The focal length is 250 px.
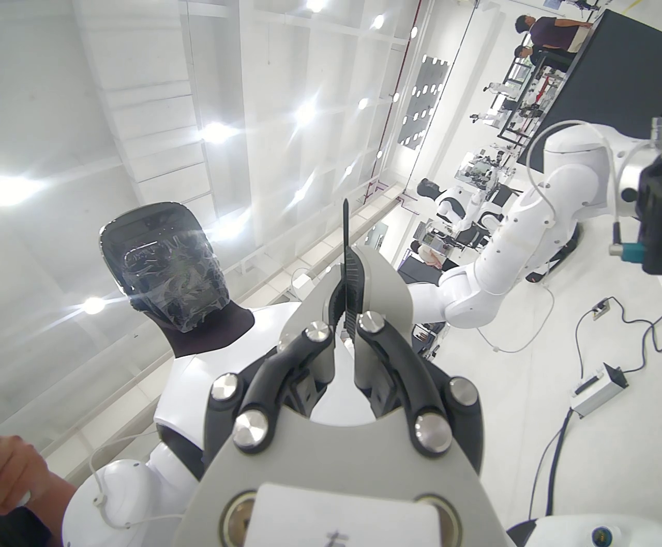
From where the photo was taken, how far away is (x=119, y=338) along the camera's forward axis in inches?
110.86

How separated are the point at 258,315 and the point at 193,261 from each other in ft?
0.491

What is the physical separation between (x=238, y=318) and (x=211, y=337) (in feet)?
0.176

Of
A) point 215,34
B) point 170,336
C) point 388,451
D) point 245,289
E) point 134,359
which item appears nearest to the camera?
point 388,451

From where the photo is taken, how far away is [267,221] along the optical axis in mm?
4090

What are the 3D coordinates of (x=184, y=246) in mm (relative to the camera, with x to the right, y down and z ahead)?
(-276, -24, 420)

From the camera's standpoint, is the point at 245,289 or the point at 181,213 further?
the point at 245,289

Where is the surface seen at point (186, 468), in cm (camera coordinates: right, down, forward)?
(-21.2, 28.1, 30.4)

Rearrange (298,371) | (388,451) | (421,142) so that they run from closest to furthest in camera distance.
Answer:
(388,451) < (298,371) < (421,142)

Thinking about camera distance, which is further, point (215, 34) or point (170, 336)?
point (215, 34)

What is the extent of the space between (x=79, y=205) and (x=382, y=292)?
3247 mm

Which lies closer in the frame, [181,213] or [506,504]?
[181,213]

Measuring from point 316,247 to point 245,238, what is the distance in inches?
68.16

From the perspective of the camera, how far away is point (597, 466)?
0.901 m

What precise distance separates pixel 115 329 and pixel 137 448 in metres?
1.534

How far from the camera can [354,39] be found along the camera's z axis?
364.7 cm

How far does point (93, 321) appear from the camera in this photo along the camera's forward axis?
2488mm

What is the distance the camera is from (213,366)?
363 mm

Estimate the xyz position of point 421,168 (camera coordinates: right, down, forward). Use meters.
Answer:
(1.986, -2.300, 6.210)

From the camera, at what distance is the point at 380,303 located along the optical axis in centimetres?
10.1

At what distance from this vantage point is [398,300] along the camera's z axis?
10.2 cm

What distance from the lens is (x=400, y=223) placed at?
6.230m

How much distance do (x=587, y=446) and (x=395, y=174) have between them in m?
6.427
